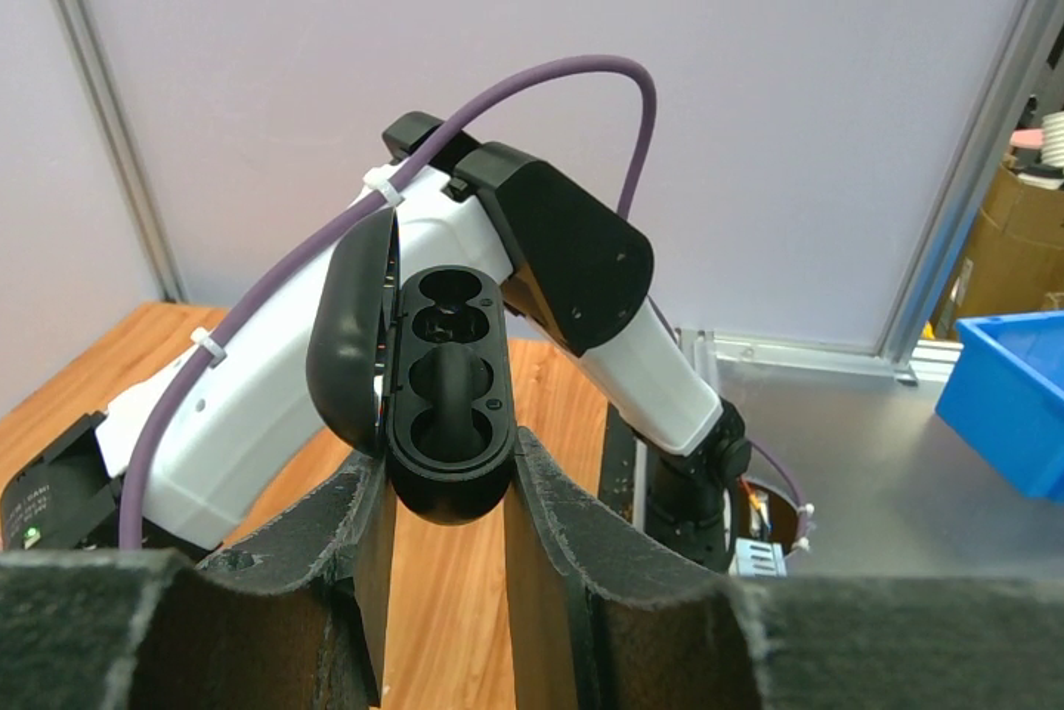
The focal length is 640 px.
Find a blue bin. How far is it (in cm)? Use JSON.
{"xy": [1007, 403], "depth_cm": 59.6}
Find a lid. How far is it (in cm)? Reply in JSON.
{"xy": [349, 348], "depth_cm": 10.6}
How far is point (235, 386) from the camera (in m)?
0.245
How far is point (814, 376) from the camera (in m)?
0.756
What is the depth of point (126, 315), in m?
0.944
